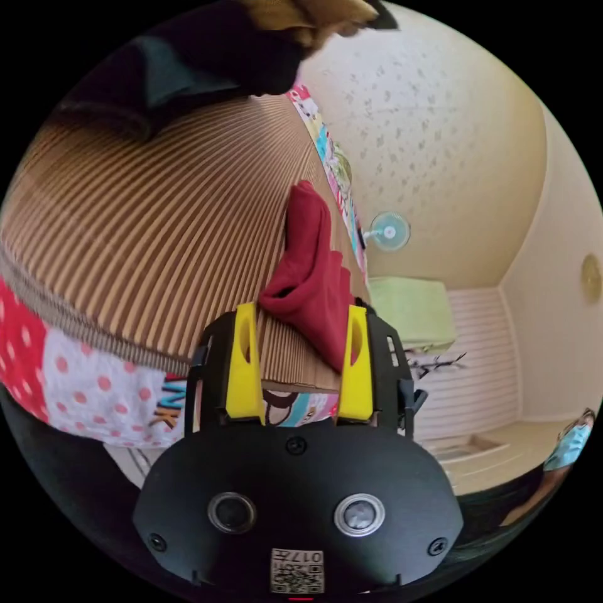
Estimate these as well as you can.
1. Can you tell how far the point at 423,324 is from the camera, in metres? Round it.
2.0
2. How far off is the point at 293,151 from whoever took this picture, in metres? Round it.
0.3
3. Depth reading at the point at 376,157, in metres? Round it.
1.0
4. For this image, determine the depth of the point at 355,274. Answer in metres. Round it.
0.9
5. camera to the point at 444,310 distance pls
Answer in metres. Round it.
1.9
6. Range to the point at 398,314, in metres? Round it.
2.1
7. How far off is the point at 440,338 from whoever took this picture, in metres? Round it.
1.8
